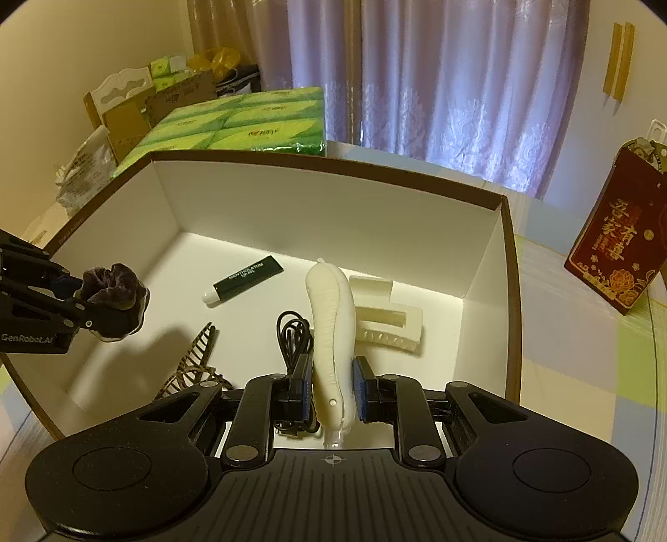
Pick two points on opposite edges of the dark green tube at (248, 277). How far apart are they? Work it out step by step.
Physical size ≈ 8.2 cm
Edge pixels: (203, 301), (278, 262)
Size in pixels = √((278 - 203)² + (301 - 262)²) = 85 px
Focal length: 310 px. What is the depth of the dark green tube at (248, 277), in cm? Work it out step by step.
Depth = focal length × physical size / size in pixels = 310 × 8.2 / 85 = 29.9 cm
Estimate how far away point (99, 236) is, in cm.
23.5
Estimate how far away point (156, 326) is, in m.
0.267
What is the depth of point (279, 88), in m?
1.256
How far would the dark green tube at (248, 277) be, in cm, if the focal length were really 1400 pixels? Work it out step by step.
Depth = focal length × physical size / size in pixels = 1400 × 8.2 / 85 = 135.1 cm
